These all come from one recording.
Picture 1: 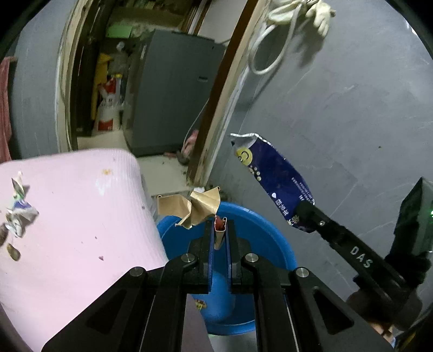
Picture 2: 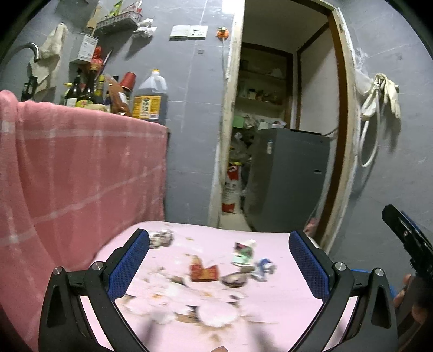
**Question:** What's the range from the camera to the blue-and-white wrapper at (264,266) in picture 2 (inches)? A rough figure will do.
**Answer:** around 9 inches

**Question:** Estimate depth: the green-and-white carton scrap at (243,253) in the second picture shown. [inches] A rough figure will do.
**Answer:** around 12 inches

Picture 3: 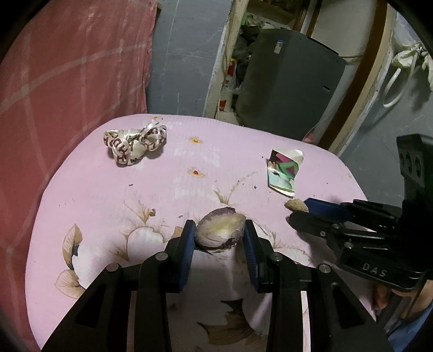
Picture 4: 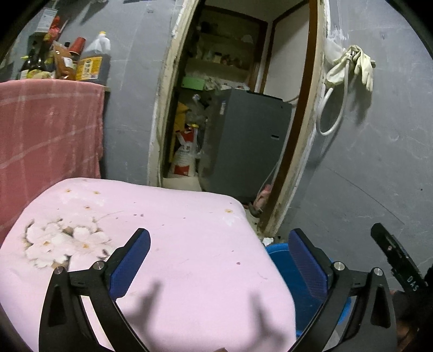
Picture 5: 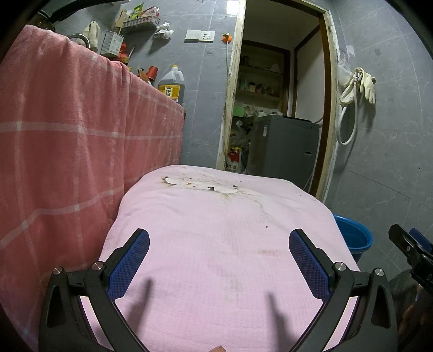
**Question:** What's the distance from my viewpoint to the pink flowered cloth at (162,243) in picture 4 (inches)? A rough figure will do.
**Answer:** around 8 inches

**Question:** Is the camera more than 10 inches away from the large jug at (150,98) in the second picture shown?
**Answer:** yes

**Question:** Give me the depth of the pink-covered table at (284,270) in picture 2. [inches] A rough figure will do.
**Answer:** around 10 inches

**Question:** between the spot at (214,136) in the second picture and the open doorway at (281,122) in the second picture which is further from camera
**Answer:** the open doorway at (281,122) in the second picture

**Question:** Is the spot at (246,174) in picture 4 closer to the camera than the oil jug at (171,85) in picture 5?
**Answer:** no

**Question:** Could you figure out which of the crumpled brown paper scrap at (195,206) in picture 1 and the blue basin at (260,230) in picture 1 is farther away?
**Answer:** the blue basin

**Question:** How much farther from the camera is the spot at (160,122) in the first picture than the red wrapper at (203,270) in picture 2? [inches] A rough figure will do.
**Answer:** 30 inches

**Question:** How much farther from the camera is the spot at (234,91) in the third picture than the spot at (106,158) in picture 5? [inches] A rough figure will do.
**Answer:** 43 inches

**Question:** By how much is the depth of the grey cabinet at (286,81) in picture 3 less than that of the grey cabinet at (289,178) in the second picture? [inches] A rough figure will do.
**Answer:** 12 inches

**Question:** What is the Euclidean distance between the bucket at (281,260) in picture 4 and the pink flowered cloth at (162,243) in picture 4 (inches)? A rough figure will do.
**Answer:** around 13 inches

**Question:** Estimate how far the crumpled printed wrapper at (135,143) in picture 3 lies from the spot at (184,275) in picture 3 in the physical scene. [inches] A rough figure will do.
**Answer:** around 5 inches

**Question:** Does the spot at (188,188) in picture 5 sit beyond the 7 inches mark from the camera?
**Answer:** yes

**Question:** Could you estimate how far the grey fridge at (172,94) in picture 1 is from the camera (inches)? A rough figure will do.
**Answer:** around 35 inches

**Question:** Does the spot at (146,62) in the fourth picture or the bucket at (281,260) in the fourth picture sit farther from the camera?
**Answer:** the spot at (146,62) in the fourth picture

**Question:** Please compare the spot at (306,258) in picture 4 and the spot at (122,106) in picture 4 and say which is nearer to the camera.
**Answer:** the spot at (306,258) in picture 4

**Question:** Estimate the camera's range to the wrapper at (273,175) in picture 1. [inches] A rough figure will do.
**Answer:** around 7 inches

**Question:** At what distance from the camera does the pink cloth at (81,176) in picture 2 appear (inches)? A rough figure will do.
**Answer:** around 7 inches

